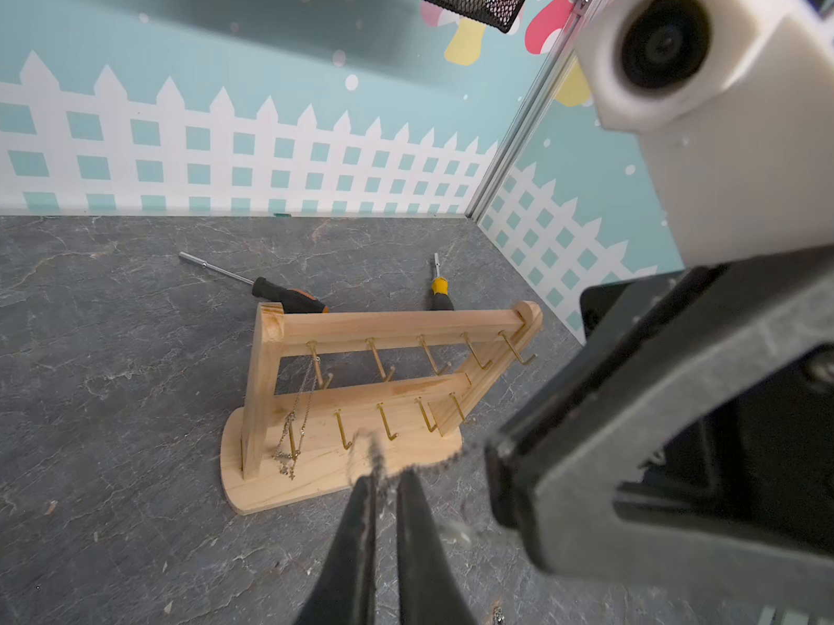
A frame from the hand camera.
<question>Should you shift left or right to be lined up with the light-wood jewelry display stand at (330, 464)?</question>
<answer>Left for the light-wood jewelry display stand at (330, 464).</answer>
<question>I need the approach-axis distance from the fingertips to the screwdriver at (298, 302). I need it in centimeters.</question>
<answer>Roughly 32 centimeters ahead of the tips.</answer>
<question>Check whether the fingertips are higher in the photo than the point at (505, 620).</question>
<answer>Yes.</answer>
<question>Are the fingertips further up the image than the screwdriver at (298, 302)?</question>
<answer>No.</answer>
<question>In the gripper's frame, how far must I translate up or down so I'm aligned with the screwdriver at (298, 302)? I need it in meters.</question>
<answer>For the arm to point straight at the screwdriver at (298, 302), its up/down shift in the gripper's frame is 0.11 meters down.</answer>
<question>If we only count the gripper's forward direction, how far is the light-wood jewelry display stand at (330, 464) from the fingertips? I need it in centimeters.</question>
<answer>Approximately 17 centimeters.</answer>
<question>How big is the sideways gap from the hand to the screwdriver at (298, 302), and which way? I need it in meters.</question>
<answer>0.11 meters to the left.</answer>
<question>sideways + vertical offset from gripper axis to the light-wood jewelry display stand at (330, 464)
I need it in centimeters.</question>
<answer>Move the gripper 5 centimeters to the left and 19 centimeters down.</answer>
